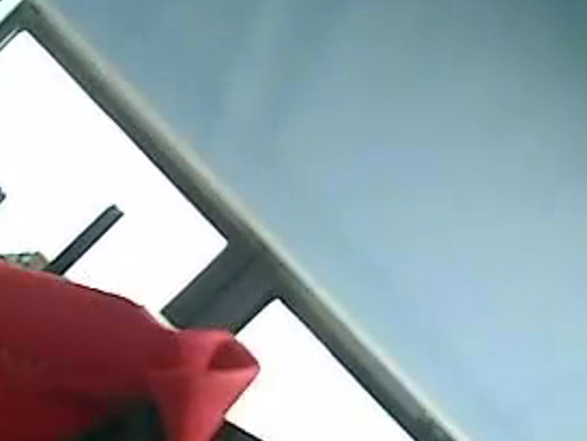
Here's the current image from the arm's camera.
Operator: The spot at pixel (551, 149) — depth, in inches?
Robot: That's 100.2 inches.
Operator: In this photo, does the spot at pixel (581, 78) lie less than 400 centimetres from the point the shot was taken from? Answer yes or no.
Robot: yes
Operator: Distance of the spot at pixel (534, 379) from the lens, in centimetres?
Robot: Approximately 251.4 centimetres.
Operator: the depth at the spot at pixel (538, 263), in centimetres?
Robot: It's 252.6 centimetres away.
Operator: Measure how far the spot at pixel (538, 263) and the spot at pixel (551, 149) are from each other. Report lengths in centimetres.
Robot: Around 29.3 centimetres.
